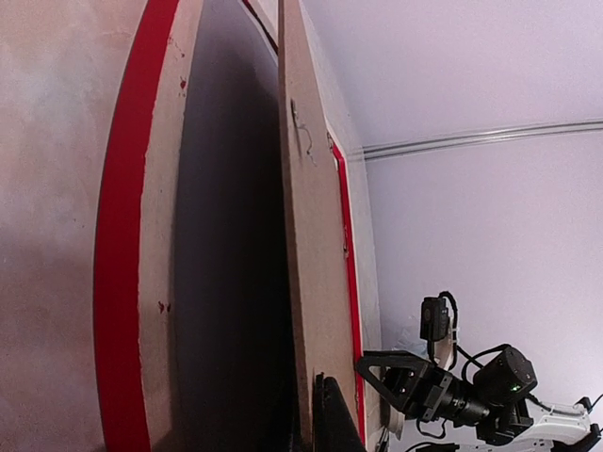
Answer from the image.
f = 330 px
[INFO] sensor-to-spot at <162, 341> distance: 9.2 cm.
[INFO] the spot at <325, 12> or the spot at <279, 270> in front: The spot at <279, 270>.
[INFO] far object the spot at <114, 379> vs the spot at <521, 158>: The spot at <521, 158>.
